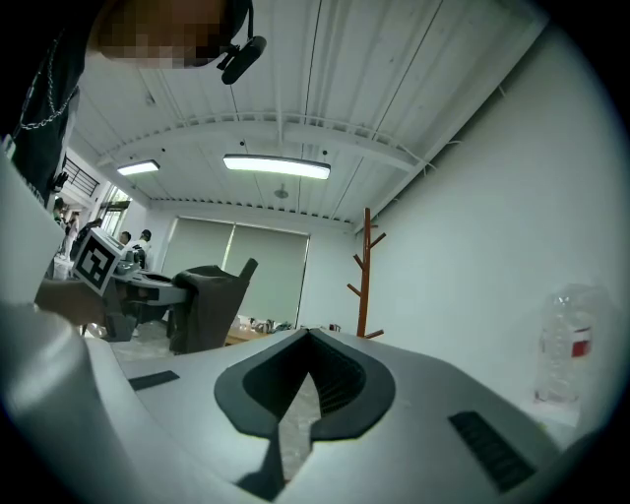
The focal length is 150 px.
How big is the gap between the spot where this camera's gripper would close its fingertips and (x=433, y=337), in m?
1.548

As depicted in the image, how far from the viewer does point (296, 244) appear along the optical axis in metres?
3.119

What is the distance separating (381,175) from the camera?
1.844m

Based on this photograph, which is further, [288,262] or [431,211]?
[288,262]

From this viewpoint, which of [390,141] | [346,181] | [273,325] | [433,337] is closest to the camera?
[433,337]

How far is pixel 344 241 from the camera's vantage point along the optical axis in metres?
3.132

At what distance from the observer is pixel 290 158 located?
54.62 inches

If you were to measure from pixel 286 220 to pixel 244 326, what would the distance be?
2284 mm

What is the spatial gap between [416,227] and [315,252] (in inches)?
74.24

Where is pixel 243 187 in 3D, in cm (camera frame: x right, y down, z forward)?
(-126.8, -116.4, 240.2)

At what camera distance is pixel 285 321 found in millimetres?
2691

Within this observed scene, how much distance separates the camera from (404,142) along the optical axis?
129.2 cm

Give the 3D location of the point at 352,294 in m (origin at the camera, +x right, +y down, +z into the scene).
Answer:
(0.744, 0.822, 2.772)

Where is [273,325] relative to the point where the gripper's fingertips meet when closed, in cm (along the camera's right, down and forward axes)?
(-77.5, 133.2, 250.2)

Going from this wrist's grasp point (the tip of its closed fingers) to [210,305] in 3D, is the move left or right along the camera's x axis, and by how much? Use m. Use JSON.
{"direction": "left", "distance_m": 0.169}

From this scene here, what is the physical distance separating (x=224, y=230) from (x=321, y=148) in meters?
2.615

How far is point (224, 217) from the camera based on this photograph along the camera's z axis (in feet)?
9.540

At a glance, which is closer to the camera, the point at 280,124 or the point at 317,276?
the point at 280,124

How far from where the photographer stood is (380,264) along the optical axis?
2.197m

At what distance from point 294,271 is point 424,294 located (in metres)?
2.273

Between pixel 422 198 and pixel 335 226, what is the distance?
187.3 centimetres

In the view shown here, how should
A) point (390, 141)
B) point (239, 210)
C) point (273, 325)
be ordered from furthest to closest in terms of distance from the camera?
point (239, 210) > point (273, 325) > point (390, 141)

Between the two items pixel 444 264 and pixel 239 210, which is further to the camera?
pixel 239 210

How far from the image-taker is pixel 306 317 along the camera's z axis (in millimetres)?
2589

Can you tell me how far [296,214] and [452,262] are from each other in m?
2.753

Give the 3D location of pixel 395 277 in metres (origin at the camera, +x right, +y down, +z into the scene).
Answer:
(1.047, 0.321, 1.780)

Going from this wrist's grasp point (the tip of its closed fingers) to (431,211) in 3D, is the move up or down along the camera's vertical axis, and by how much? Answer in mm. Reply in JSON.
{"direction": "up", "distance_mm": 501}
